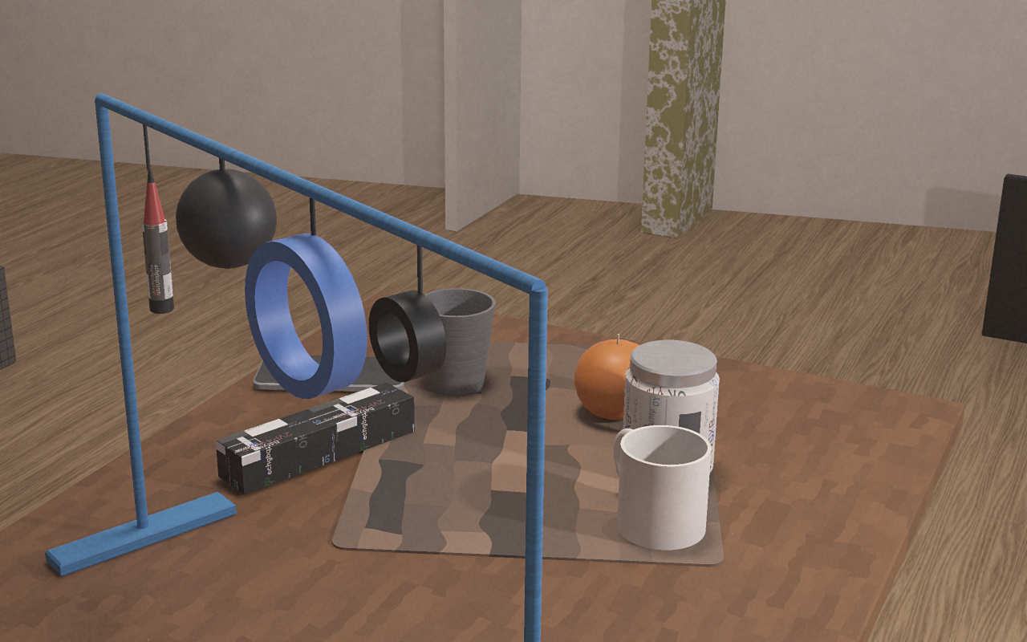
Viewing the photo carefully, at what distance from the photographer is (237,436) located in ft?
4.349

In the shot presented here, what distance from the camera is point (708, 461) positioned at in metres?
1.218

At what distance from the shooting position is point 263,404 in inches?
58.34

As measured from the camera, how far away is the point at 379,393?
141.2 cm

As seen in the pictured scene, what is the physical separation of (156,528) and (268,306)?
375mm

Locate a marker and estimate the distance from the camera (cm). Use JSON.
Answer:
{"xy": [156, 252], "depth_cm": 107.5}

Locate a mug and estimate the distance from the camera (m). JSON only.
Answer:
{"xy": [662, 490], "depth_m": 1.203}

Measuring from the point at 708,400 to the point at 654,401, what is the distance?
5.0cm

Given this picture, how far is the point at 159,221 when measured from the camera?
3.507ft

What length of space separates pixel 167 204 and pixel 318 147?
1.705 ft

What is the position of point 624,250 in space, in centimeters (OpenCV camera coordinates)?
(30.7, -19.4, 404.0)

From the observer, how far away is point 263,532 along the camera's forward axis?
1248 millimetres

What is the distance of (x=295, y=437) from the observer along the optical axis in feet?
4.344

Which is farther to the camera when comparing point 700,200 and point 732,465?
point 700,200

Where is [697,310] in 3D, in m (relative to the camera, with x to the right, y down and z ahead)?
(0.457, -0.025, 3.633)

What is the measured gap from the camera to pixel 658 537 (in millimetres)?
1220

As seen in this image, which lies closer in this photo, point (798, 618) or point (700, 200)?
point (798, 618)

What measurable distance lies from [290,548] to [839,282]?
281.5 centimetres

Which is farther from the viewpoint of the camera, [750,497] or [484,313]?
[484,313]
